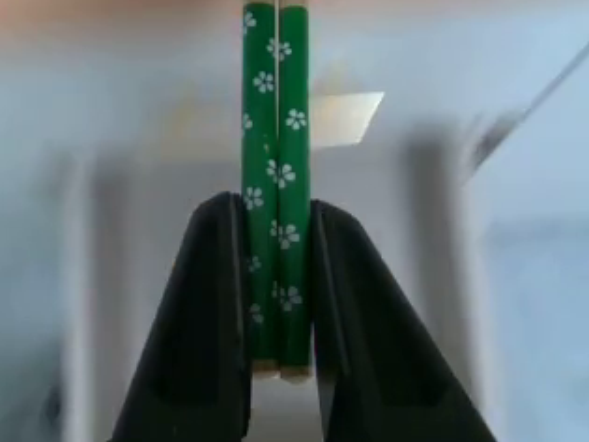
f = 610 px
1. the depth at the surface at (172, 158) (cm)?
Around 43.2 cm.
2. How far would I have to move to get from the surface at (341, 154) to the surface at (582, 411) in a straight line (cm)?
Around 66.7 cm.
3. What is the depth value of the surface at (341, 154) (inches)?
Around 19.8 in.
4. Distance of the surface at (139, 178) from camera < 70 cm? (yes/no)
Yes.
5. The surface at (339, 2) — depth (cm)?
Around 27.7 cm.
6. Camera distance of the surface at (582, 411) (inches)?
Around 36.9 in.
